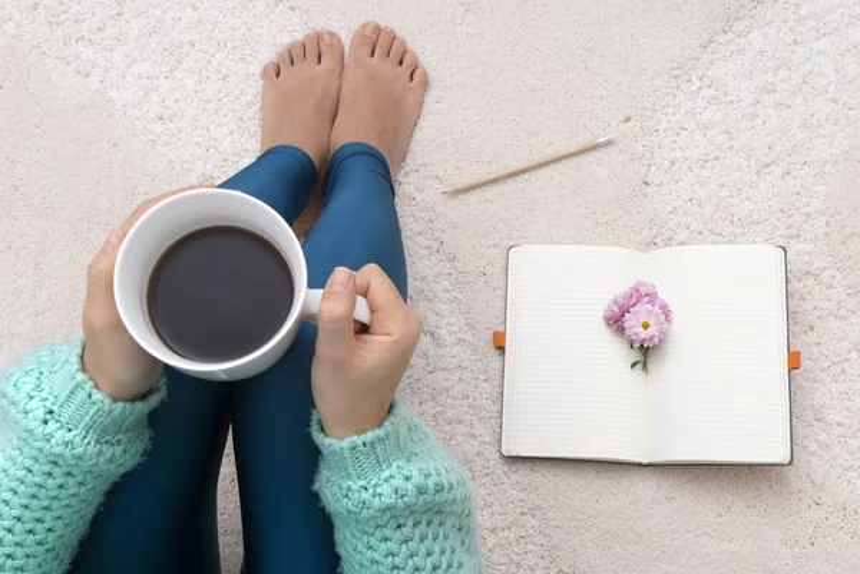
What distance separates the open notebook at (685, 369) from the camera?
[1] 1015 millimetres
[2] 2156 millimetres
[1]
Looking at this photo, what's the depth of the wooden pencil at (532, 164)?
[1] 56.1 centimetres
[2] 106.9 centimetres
[2]
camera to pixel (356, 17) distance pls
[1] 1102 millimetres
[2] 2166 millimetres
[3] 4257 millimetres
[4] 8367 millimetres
[1]
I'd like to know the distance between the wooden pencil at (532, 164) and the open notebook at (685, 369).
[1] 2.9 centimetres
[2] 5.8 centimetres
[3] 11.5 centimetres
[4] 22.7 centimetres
[4]
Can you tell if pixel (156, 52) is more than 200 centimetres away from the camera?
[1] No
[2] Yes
[1]
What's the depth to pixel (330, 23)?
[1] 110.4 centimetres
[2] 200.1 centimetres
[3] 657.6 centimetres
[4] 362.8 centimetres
[1]
